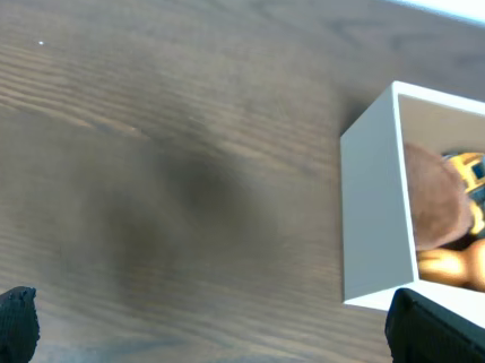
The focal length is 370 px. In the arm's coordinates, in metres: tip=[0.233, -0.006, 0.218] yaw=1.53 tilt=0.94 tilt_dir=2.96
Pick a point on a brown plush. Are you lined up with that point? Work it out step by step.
Brown plush: pixel (442, 217)
Spot straight below the gripper: (149, 347)
Error right in the image ≈ 0.230 m
Error up in the image ≈ 0.099 m
Image right, in the arm's axes = (cos(yaw), sin(yaw)) = (cos(1.53), sin(1.53)) = (0.041, 0.999)
Image up, in the arm's axes = (-sin(yaw), cos(yaw)) = (-0.999, 0.041)
Move = error right × image right + error up × image up = 0.230 × (0.041, 0.999) + 0.099 × (-0.999, 0.041) = (-0.089, 0.234) m
Target = tip + move = (0.233, -0.006) + (-0.089, 0.234) = (0.144, 0.228) m
Distance to move = √((-0.089)² + 0.234²) = 0.250 m
Lined up (within 0.02 m)? 0.250 ≥ 0.02, so no
